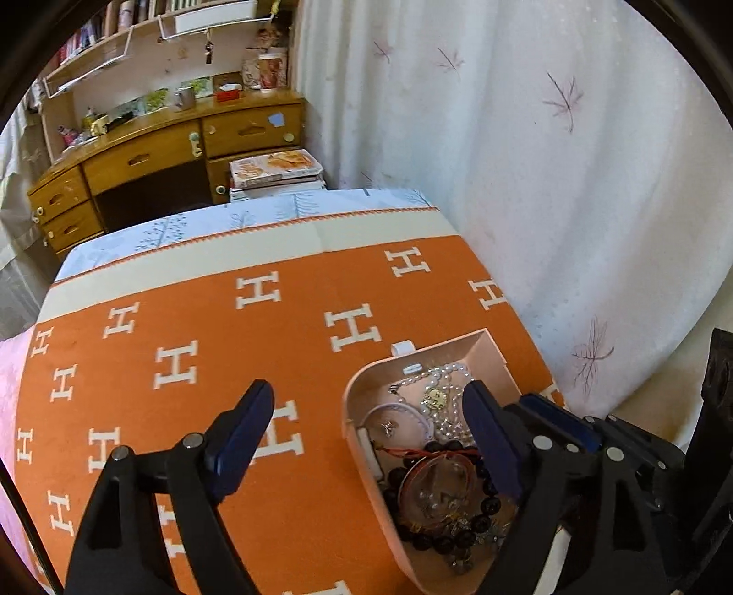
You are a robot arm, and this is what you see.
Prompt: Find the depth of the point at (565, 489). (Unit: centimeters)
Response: 4.9

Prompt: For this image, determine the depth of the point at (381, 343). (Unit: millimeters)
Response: 255

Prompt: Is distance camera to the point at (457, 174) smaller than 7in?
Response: No

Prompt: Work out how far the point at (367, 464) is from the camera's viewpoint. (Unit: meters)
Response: 0.149

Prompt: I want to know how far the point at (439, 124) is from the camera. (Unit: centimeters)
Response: 39.1

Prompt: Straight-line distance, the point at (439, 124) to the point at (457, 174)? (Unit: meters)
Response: 0.110

